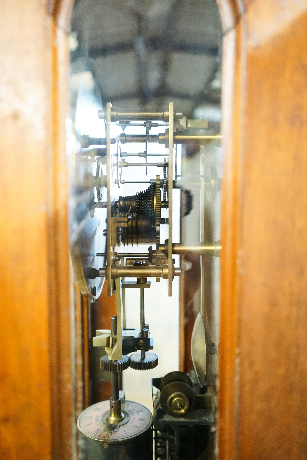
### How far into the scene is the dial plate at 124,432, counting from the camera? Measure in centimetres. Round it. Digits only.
55

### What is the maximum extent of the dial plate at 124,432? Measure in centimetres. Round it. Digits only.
10

